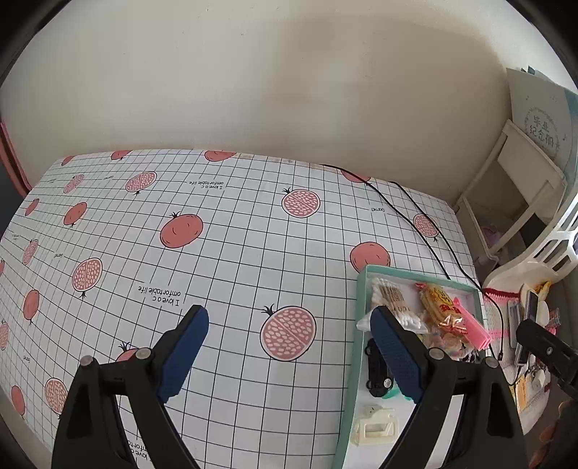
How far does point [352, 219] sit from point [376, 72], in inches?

12.1 inches

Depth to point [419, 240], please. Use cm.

35.5 centimetres

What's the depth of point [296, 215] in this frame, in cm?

34.8 centimetres

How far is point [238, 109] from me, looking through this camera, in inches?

16.2 inches

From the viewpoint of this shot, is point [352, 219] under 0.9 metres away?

Yes

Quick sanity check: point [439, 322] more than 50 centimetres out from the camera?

No

